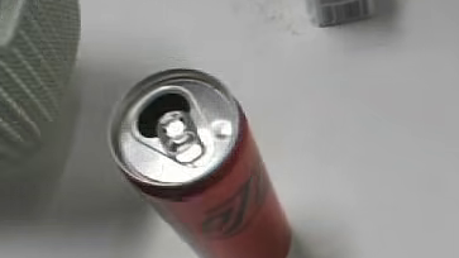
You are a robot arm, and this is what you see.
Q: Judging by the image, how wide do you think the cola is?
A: 5.8 cm.
